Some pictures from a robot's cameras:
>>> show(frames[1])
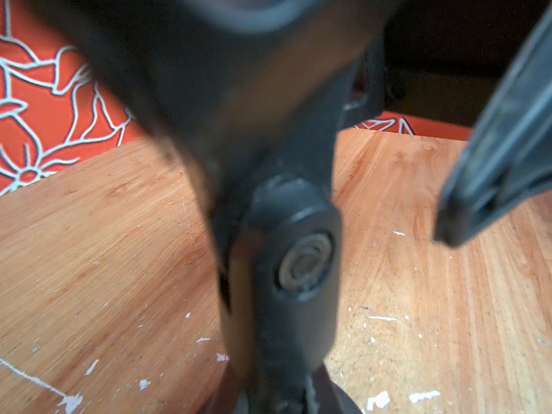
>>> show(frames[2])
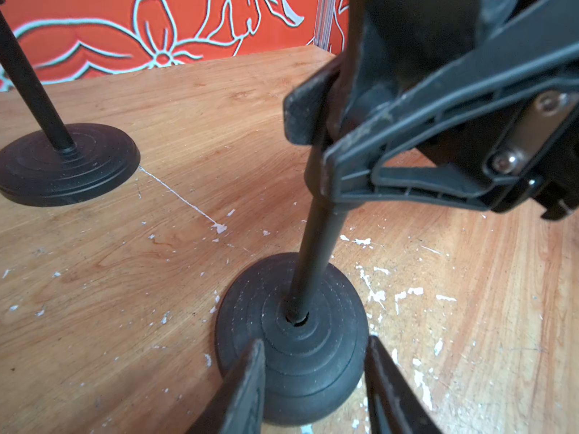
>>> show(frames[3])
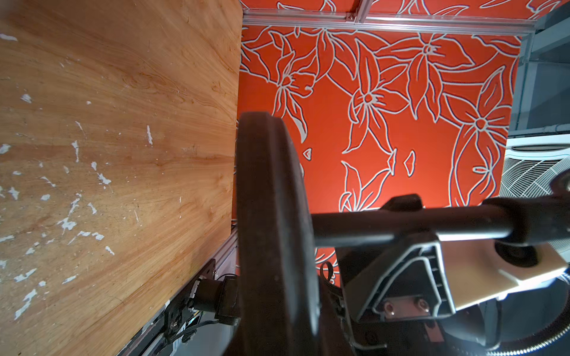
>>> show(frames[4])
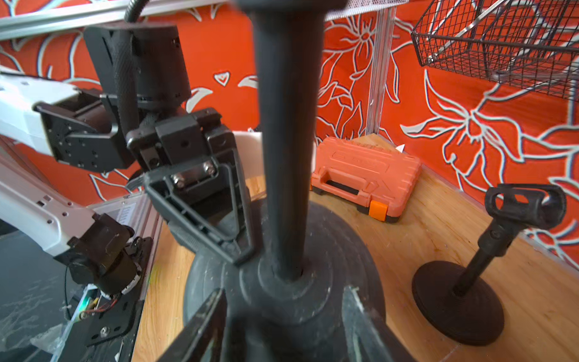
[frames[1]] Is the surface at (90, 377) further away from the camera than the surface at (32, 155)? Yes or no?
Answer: no
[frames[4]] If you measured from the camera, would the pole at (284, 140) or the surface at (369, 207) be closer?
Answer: It looks like the pole at (284, 140) is nearer.
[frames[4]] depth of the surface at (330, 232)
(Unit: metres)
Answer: It's 0.134 metres away.
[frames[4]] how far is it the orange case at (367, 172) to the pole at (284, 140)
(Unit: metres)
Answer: Straight line: 0.499 metres.
